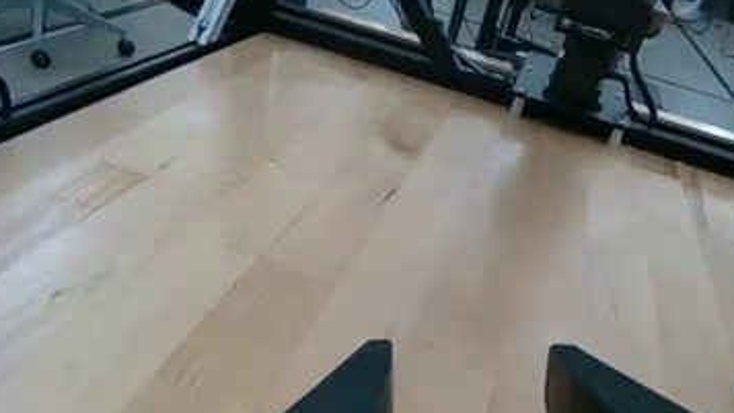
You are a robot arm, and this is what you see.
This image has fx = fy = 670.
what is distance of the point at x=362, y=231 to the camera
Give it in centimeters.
42.1 centimeters
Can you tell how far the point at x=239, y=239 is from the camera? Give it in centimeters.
38.6 centimeters
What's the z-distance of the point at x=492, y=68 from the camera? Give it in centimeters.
73.2 centimeters
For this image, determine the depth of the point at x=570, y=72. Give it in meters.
0.693 meters
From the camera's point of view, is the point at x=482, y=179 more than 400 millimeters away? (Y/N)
Y
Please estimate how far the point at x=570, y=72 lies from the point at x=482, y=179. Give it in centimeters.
23.2 centimeters
